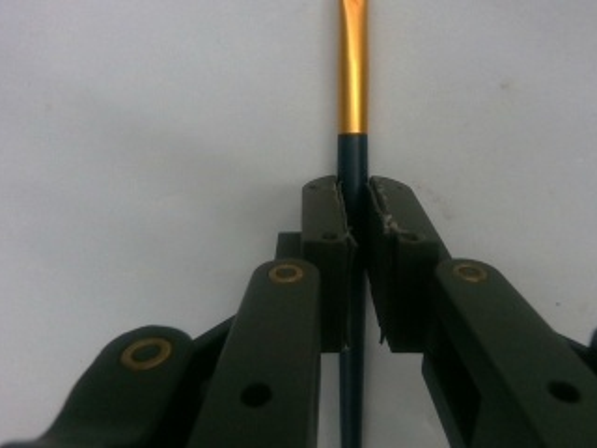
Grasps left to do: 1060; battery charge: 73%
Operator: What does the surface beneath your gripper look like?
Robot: It is a plain, pale grey or whitish surface with a few small marks.
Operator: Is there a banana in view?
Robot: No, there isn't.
Operator: How far is point (471, 290) from where the picture was taken?
Robot: About 0.065 m from the camera.
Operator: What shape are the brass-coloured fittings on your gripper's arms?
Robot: Round rings
Operator: In this picture, how far from the camera is the slim dark gold-banded brush at (353, 103)?
Robot: Looks like 0.101 m.
Operator: Does point (534, 419) sit beyond the 0.02 m mark from the camera?
Robot: yes
Operator: I'm trying to figure out if point (202, 23) or point (331, 223) is closer to the camera. Which?
Robot: Going with point (331, 223).
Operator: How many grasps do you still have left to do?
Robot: I have 1060 grasps left to do.
